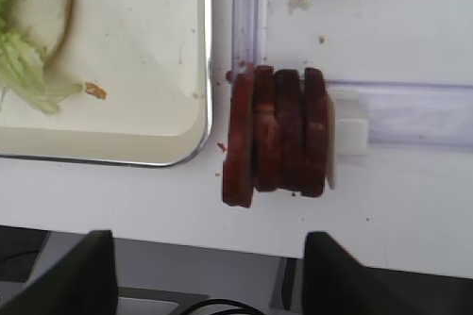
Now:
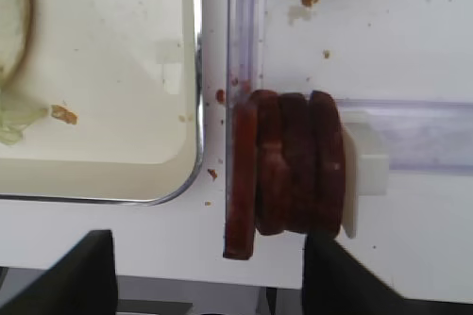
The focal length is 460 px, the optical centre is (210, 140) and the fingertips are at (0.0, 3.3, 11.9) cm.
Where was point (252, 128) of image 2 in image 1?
[249, 93]
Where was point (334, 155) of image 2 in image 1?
[318, 116]
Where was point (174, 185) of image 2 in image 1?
[186, 151]
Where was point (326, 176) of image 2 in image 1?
[311, 134]
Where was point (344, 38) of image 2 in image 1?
[337, 25]
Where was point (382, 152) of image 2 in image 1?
[363, 118]
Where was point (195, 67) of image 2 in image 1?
[207, 50]
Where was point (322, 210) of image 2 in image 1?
[308, 164]
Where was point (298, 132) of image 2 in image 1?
[289, 98]
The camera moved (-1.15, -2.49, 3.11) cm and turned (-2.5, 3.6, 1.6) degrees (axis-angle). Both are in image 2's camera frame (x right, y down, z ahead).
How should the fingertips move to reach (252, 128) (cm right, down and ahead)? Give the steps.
Same point in image 1: (249, 93)
Lens distortion: small
Corrected for the turn = (249, 93) rotated by (2.5, -3.6, -1.6) degrees = (219, 72)
Shift in y = 72 - 128 = -56 px
Pixels from centre = 72 - 140 = -68 px
Depth = (focal length · move down - pixels from centre · move ahead) / shift = (460 · (-2.49) - (-68) · 3.11) / (-56) = (-1145.4 - (-211.48)) / (-56) = -933.92 / (-56) = 16.7 cm
Right of the camera = (x - centre x) · depth / focal length = (252 - 210) · 16.7 / 460 = 1.5 cm
Down from the camera = (y - centre y) · depth / focal length = (128 - 140) · 16.7 / 460 = -0.4 cm
Offset = (right, down, depth) - fingertips = (1.5, -0.4, 16.7) - (0.0, 3.3, 11.9) = (1.5, -3.7, 4.8) cm
Between the fingers? no
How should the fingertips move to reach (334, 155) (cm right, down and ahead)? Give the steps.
Same point in image 1: (318, 116)
Lens distortion: small
Corrected for the turn = (318, 116) rotated by (2.5, -3.6, -1.6) degrees = (287, 94)
Shift in y = 94 - 155 = -61 px
Pixels from centre = 94 - 140 = -46 px
Depth = (focal length · move down - pixels from centre · move ahead) / shift = (460 · (-2.49) - (-46) · 3.11) / (-61) = (-1145.4 - (-143.06)) / (-61) = -1002.34 / (-61) = 16.4 cm
Right of the camera = (x - centre x) · depth / focal length = (334 - 210) · 16.4 / 460 = 4.4 cm
Down from the camera = (y - centre y) · depth / focal length = (155 - 140) · 16.4 / 460 = 0.5 cm
Offset = (right, down, depth) - fingertips = (4.4, 0.5, 16.4) - (0.0, 3.3, 11.9) = (4.4, -2.8, 4.5) cm
Between the fingers? no
